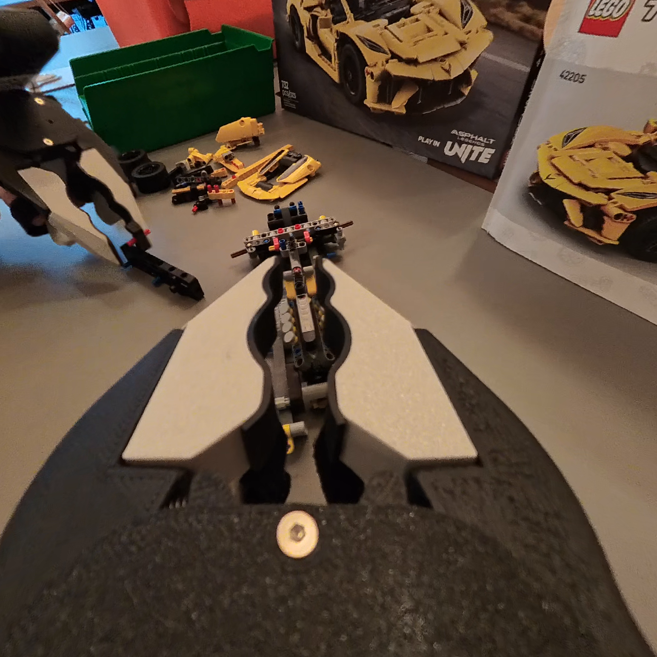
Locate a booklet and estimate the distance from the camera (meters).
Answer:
[624,110], 0.211 meters

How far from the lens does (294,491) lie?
0.660ft

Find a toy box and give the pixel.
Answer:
[404,22]

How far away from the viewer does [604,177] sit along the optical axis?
9.27 inches

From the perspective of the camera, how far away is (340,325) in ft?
0.324

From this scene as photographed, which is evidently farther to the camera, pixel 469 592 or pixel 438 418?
pixel 438 418

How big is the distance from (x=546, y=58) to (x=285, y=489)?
1.067 ft

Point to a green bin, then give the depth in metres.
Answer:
(178,92), 0.446 metres

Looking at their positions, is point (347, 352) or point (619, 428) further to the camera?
point (619, 428)

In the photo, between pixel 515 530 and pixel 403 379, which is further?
pixel 403 379

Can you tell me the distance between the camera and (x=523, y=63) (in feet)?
0.979

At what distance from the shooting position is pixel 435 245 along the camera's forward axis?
1.060 feet

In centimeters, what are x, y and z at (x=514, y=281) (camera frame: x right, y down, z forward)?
(15.0, -4.1, 29.2)

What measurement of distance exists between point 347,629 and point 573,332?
276mm

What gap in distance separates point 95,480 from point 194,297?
0.249m

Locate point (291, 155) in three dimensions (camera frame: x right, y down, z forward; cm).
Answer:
(-4.9, -22.0, 40.8)

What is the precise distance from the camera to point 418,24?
335 mm

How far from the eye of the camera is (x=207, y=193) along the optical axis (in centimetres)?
39.4

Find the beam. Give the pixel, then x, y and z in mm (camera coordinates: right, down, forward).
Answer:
[165, 274], at (-145, -49, 286)

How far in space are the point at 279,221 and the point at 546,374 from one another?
0.251 meters

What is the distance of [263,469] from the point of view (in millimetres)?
208

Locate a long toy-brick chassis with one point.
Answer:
(295, 238)
